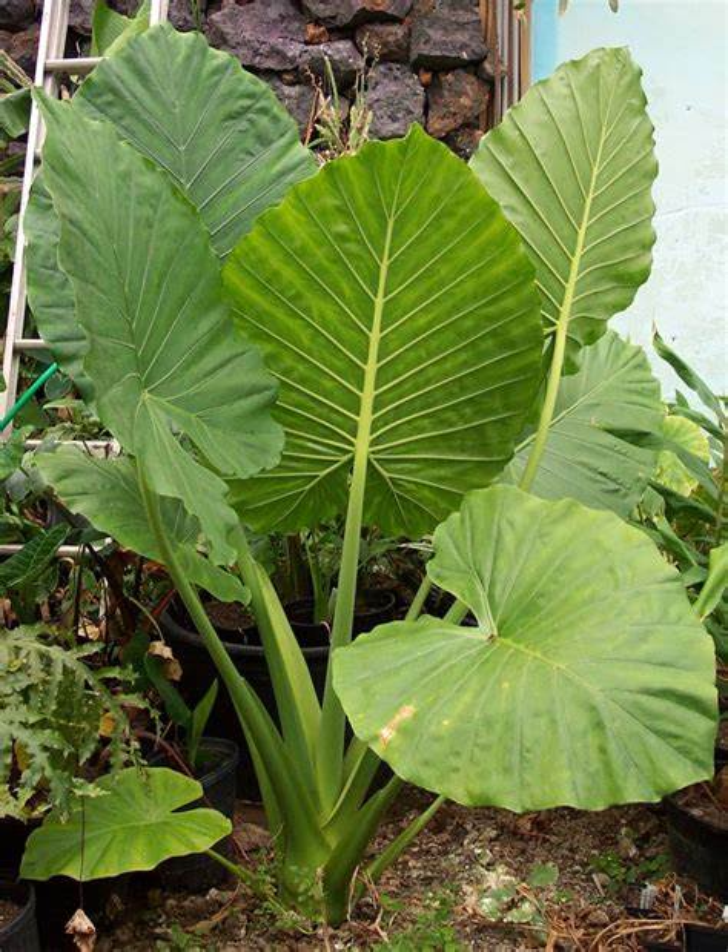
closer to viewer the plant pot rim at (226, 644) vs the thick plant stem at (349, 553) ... The thick plant stem
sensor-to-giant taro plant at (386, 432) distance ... 2.99 m
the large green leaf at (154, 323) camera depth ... 2.64 m
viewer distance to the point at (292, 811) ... 2.94 m
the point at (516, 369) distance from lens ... 2.93 m
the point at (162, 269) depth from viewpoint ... 2.67 m
